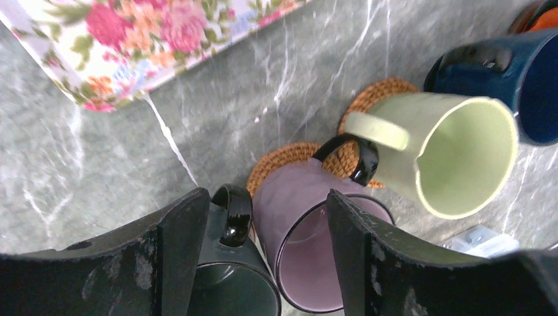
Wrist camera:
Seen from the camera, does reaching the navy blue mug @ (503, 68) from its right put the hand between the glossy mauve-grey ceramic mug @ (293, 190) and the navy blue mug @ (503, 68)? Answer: No.
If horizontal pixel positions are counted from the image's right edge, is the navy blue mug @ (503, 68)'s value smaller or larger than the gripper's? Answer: Smaller.
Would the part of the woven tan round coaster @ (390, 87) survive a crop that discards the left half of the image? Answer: Yes.
